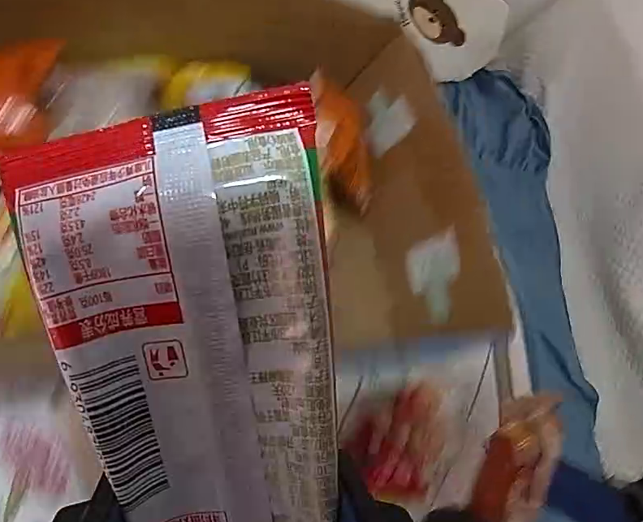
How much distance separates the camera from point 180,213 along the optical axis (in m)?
0.08

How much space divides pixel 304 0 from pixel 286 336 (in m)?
0.29

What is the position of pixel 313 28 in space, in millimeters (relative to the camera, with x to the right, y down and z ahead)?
(1, -167, 332)

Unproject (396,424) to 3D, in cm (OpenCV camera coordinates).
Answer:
(5.3, 10.7, 32.0)

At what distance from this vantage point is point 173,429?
8.5cm

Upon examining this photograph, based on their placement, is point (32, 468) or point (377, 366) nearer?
point (32, 468)

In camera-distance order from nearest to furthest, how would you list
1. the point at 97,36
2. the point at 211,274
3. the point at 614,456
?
the point at 211,274
the point at 97,36
the point at 614,456

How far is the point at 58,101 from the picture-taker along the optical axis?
240 mm

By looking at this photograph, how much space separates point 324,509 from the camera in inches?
3.70

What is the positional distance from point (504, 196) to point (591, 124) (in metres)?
0.35

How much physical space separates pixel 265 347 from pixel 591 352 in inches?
46.38

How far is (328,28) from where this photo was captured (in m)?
0.34

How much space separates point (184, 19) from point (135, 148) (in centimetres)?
26.7

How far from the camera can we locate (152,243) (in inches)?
3.01

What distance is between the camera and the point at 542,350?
37.85 inches

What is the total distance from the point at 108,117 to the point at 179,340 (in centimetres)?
21.1

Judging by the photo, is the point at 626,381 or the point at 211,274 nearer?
the point at 211,274

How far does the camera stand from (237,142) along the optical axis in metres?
0.08

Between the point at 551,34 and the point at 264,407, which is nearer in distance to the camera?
the point at 264,407

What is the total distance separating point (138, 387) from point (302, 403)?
0.03 m

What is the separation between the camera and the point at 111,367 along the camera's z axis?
0.08 m

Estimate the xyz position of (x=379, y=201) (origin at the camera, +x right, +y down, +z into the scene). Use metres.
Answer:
(0.044, -0.045, 0.374)

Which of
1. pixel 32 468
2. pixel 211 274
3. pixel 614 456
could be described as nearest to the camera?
pixel 211 274
